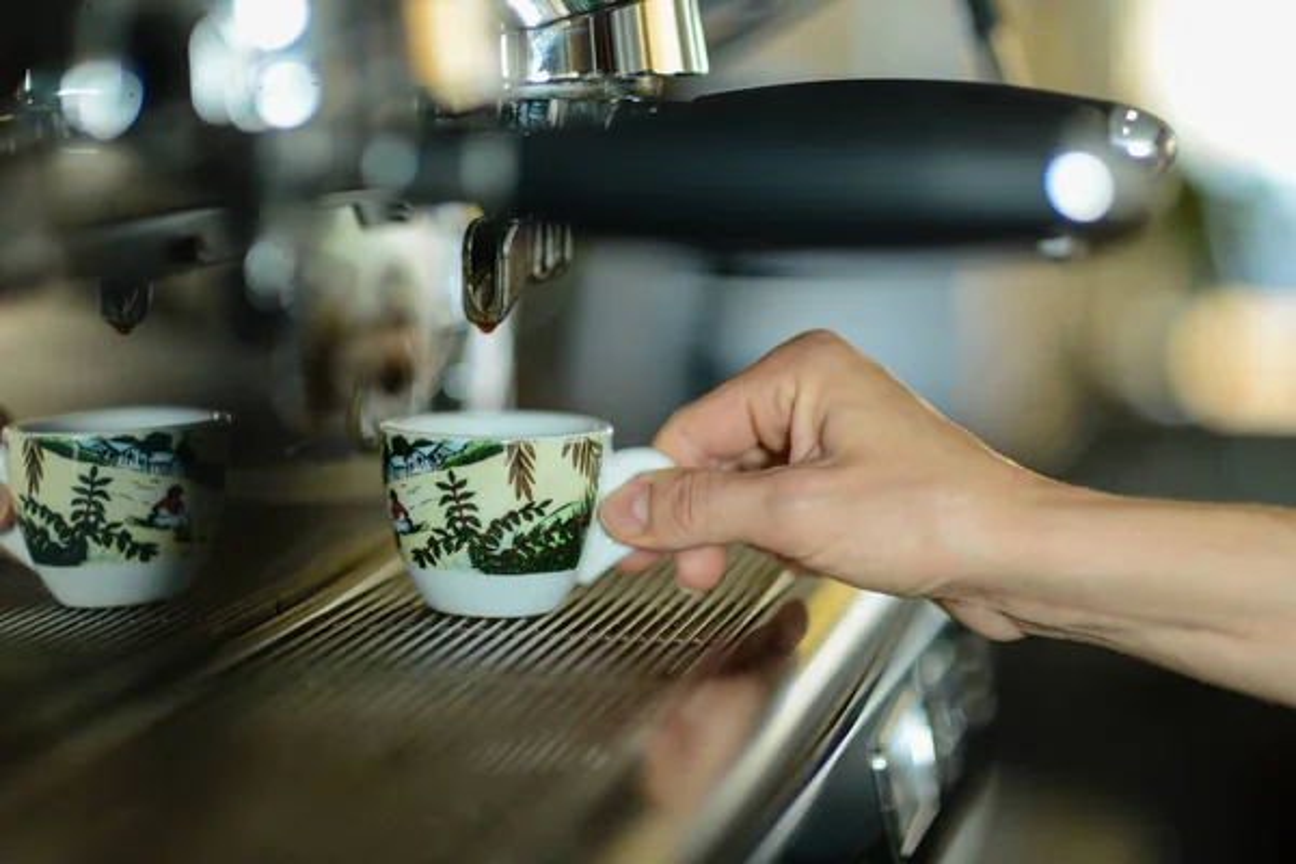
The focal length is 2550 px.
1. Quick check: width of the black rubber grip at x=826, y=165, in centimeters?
about 3.4cm
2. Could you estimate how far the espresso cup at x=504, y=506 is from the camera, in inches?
about 24.0in
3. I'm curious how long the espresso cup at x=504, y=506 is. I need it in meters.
about 0.069m
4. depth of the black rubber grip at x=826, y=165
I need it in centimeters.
about 56.1cm
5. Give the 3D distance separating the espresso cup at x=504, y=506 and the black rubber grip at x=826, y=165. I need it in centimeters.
about 11.6cm
